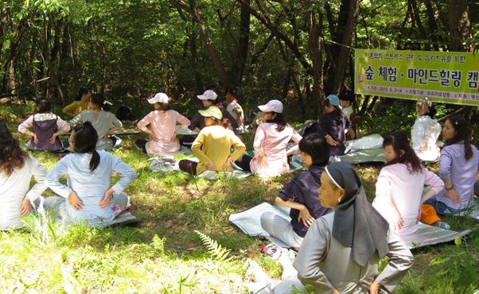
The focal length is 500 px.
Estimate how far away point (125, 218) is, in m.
5.074
